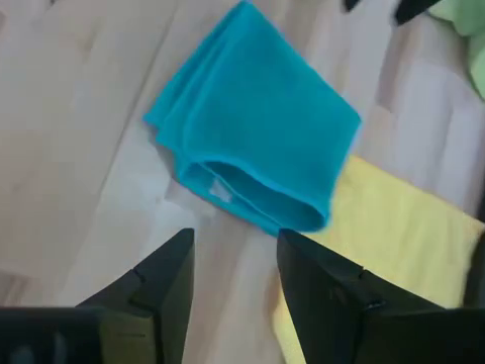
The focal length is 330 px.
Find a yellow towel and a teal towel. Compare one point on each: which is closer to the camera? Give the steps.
Yellow towel: pixel (396, 231), depth ≈ 35.3 cm
Teal towel: pixel (252, 119), depth ≈ 26.3 cm
Comparison: 26.3 < 35.3
Answer: teal towel
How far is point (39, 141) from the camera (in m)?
0.214
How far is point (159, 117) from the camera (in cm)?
24.3
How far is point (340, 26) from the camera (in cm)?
32.5
